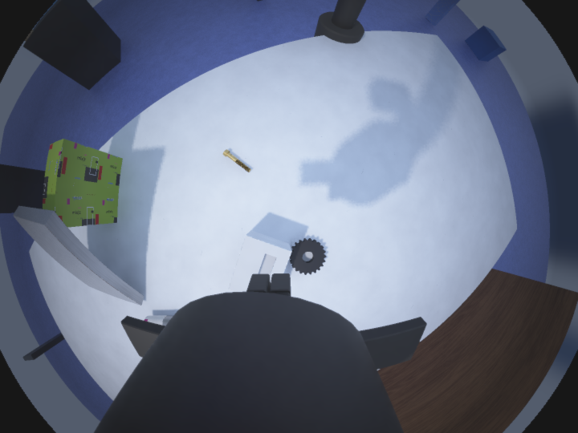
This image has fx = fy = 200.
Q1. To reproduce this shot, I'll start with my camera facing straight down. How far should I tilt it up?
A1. 5 degrees.

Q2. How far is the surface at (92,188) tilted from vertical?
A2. 0 degrees.

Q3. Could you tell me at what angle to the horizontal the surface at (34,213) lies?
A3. 42 degrees.

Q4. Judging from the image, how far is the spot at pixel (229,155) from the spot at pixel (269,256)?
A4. 5.4 in.

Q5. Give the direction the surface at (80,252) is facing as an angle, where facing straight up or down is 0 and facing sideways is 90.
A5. 90 degrees.

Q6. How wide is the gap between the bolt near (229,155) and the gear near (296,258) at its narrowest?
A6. 4.3 in.

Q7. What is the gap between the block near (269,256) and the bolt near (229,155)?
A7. 2.9 in.

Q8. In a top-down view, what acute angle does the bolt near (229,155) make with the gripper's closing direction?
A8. 40 degrees.

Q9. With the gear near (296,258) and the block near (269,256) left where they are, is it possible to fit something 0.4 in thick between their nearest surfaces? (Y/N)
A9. N.

